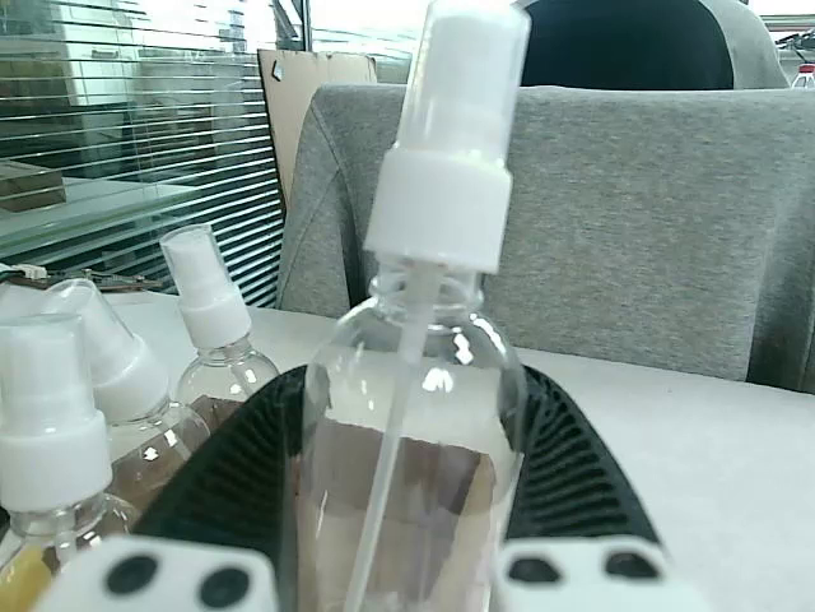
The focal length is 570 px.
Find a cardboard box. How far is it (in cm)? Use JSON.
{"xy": [29, 185], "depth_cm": 83.5}
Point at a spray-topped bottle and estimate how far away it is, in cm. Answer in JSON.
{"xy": [414, 398], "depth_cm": 10.5}
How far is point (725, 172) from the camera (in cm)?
33.0
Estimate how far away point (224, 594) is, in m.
0.069
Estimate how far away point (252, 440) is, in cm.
10.3
